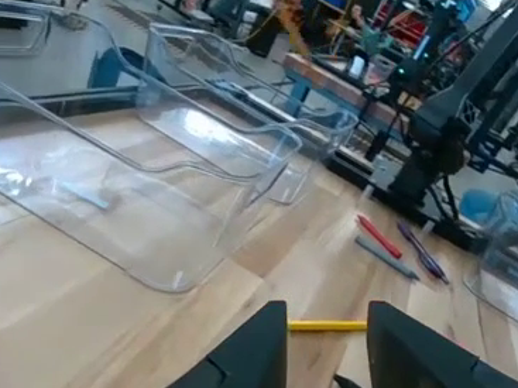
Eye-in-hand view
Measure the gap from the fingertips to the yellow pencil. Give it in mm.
279

